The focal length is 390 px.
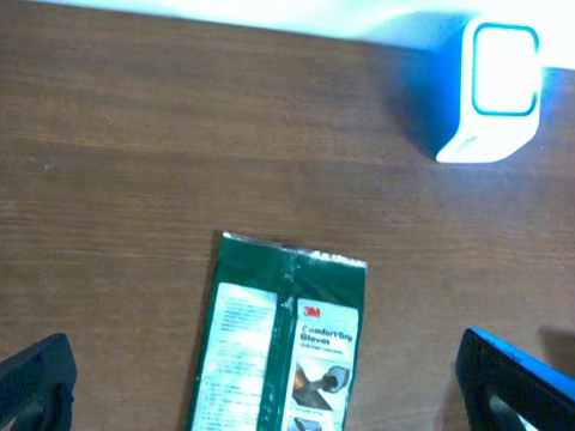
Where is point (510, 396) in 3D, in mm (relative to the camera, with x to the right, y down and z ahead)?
(44, 35, 77)

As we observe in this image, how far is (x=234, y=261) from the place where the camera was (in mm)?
342

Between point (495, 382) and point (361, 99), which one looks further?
point (361, 99)

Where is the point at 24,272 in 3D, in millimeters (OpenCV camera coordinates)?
(-214, 46, 303)

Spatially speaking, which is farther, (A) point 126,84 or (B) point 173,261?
(A) point 126,84

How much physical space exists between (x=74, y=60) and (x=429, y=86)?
37.3cm

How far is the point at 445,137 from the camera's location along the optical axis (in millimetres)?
401

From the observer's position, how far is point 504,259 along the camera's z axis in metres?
0.417

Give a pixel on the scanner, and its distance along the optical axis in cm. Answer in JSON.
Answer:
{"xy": [501, 83], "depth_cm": 37.9}

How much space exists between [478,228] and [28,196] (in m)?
0.435

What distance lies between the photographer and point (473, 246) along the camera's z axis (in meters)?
0.412

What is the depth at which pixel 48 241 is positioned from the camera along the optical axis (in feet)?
1.030

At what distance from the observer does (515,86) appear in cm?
38.2

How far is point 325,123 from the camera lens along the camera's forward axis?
40.7cm

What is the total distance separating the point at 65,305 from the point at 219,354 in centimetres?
13.2

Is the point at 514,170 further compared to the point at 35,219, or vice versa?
the point at 514,170

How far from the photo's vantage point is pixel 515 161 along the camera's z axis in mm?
455

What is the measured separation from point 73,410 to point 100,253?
0.122 meters
